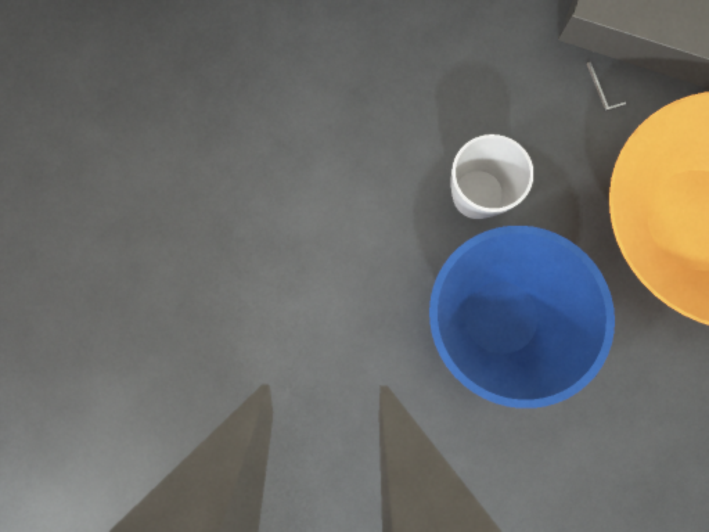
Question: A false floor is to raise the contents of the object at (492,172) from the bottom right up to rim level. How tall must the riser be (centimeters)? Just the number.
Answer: 4.4

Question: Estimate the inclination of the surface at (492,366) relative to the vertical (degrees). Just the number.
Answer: 28

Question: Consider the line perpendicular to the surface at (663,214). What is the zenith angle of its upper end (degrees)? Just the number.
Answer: 0

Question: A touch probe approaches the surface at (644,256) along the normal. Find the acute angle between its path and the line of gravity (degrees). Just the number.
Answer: 41

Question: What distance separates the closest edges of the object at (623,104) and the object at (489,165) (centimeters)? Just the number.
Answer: 9.2

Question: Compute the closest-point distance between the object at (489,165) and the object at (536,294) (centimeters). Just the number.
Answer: 1.1

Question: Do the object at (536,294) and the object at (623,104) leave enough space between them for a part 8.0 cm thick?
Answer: yep

